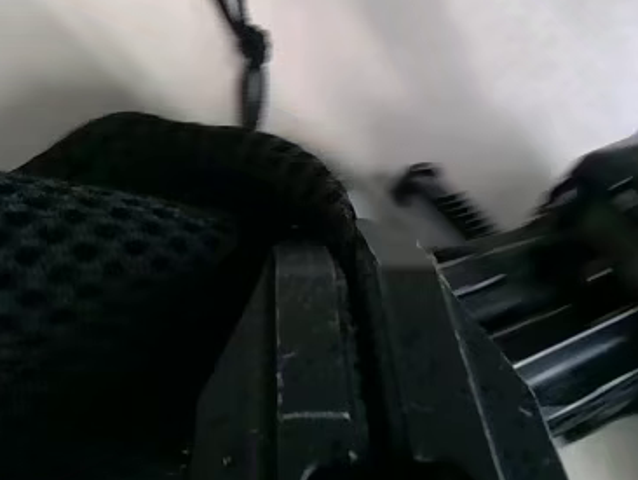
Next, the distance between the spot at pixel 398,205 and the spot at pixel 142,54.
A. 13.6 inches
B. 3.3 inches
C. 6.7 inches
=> B
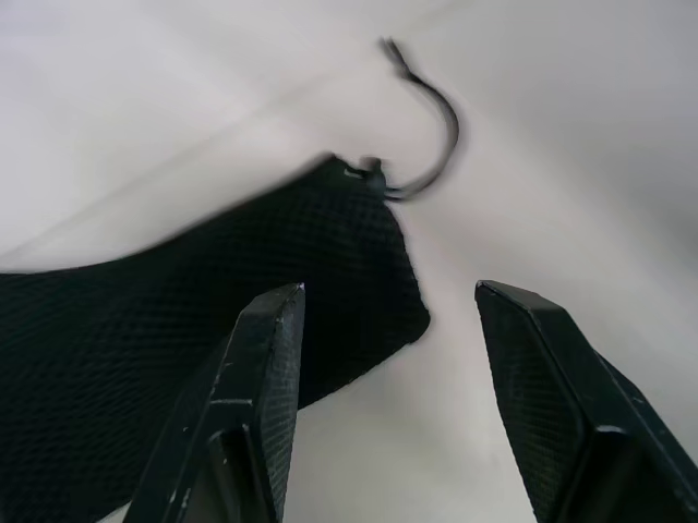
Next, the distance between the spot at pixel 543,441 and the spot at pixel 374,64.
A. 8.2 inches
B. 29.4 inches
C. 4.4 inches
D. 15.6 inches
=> A
